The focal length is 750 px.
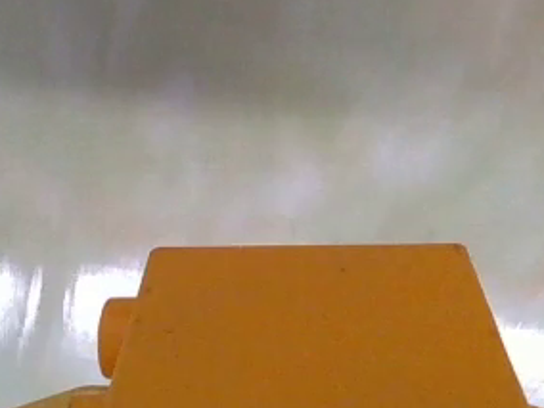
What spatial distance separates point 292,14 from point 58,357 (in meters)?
0.087

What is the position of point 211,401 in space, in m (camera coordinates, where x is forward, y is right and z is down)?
(0.070, -0.006, 0.018)

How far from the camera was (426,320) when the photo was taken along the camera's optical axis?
8.0 centimetres

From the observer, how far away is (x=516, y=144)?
157mm

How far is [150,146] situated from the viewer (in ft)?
0.495

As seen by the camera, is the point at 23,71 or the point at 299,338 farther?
the point at 23,71

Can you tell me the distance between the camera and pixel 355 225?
16.0cm

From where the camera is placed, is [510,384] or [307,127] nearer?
[510,384]

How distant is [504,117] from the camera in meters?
0.155

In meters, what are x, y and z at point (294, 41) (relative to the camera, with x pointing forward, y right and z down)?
(0.147, 0.004, -0.032)

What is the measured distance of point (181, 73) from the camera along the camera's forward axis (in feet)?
0.481

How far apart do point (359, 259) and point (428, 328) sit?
1.4 centimetres

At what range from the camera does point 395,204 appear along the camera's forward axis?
0.522 feet

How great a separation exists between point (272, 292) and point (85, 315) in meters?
0.088

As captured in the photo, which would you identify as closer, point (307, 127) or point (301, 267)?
point (301, 267)

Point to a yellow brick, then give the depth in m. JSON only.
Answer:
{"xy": [305, 355], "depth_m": 0.075}

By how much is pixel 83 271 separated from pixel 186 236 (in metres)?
0.023

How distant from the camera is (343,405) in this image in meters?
0.070
